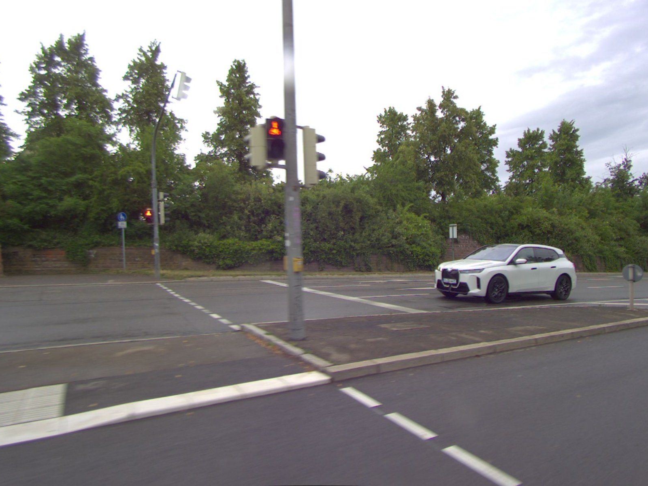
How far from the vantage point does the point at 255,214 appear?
856 inches

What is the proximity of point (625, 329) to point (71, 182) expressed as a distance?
2312cm

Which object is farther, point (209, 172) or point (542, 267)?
point (209, 172)

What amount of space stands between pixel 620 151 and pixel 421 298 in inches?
1692

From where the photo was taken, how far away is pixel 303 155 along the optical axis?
19.4 feet

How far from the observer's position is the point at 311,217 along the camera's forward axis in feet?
74.3

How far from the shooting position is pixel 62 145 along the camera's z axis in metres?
20.7

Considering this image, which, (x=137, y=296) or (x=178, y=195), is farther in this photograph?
(x=178, y=195)

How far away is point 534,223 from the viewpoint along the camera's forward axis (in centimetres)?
3049

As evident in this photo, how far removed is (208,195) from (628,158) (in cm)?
4319

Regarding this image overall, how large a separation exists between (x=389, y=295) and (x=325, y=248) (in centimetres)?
1031

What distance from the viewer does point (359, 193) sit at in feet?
74.6

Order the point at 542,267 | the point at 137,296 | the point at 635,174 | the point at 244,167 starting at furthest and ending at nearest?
the point at 635,174
the point at 244,167
the point at 542,267
the point at 137,296

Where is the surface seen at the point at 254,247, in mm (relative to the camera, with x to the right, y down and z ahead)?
(-3655, 209, 20790)

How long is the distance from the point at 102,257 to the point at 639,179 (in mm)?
46432

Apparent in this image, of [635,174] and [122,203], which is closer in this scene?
[122,203]

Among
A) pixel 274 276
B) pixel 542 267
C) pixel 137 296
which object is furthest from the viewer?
pixel 274 276

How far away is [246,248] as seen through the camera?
20834mm

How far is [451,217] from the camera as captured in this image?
95.7 ft

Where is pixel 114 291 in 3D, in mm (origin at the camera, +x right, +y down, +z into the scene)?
(-5992, 1326, 11288)

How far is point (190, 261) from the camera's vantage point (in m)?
20.5

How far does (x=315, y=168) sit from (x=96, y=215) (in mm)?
18363

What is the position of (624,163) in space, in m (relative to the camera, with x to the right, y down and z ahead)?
(31.21, -8.00, 42.01)
